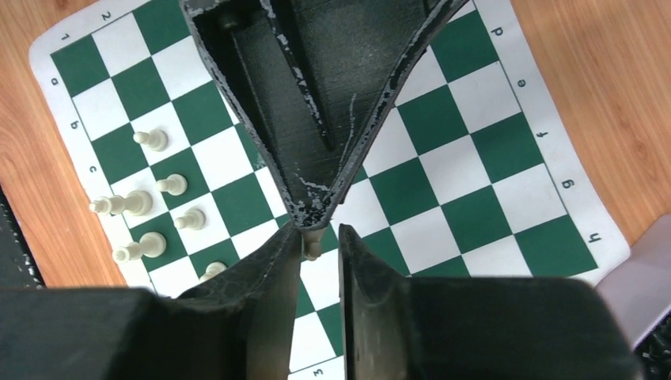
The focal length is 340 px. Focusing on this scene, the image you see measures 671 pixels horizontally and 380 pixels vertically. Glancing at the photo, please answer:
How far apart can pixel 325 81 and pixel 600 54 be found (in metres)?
0.22

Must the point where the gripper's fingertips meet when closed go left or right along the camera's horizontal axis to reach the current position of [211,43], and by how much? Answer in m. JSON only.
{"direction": "left", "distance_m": 0.027}

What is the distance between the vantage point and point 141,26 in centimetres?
25.2

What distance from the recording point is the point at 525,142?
0.737 feet

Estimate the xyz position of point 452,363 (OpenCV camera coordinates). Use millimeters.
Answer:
(10, 15, 29)

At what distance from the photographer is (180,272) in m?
0.26

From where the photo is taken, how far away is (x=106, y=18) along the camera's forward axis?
0.26 m

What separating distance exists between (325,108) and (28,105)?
0.29m

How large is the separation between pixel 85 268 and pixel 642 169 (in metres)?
0.41

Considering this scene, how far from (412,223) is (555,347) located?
21.0 centimetres

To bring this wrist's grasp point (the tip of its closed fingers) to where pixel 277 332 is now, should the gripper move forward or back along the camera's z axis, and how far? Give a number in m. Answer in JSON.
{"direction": "back", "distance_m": 0.051}

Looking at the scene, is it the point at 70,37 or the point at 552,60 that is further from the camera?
the point at 70,37

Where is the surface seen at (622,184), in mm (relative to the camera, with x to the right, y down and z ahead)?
(190, -3, 220)

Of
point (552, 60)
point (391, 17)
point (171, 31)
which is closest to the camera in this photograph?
point (391, 17)

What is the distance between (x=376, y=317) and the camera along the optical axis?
0.151ft

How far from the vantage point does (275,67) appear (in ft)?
0.33

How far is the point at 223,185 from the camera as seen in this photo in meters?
0.25

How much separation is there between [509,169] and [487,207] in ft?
0.10

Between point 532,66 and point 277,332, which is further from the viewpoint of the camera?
point 532,66

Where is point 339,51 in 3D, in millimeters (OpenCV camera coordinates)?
(2, -38, 95)

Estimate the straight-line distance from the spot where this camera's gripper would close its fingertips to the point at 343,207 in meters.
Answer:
0.09

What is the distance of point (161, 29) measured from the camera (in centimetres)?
25.0

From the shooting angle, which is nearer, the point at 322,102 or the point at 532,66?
the point at 322,102

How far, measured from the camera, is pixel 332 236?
0.796 feet

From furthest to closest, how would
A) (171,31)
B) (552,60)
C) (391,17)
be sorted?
(171,31), (552,60), (391,17)

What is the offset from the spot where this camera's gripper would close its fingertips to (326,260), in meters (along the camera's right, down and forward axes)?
(0.002, 0.034, 0.095)

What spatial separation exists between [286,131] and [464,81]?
166mm
